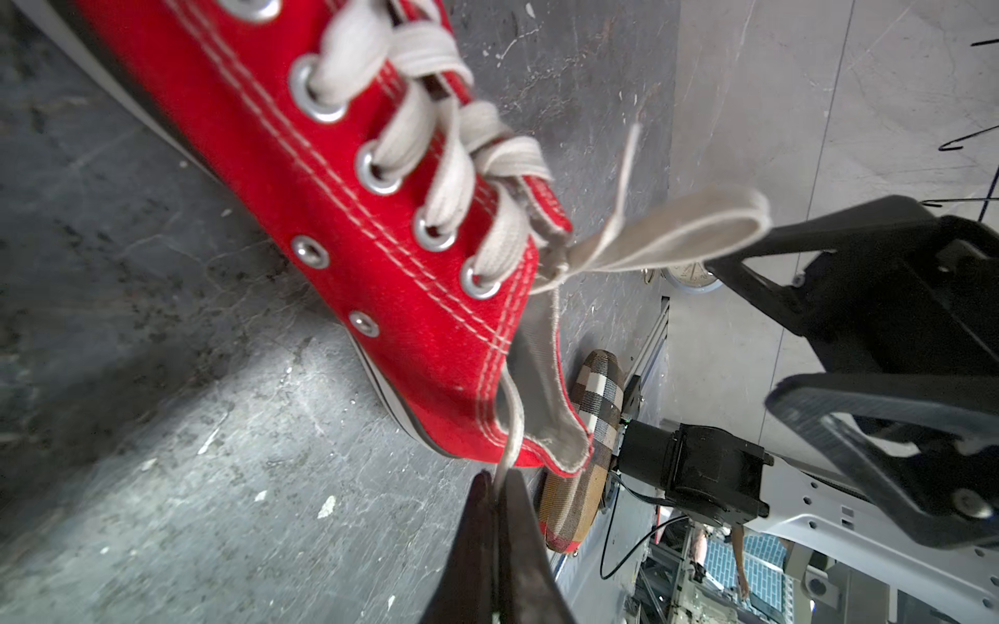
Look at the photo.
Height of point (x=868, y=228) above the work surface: 5.9 inches
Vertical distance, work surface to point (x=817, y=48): 5.8 inches
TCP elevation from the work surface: 2.7 inches
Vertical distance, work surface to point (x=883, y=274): 6.4 inches
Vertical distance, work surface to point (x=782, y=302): 5.1 inches
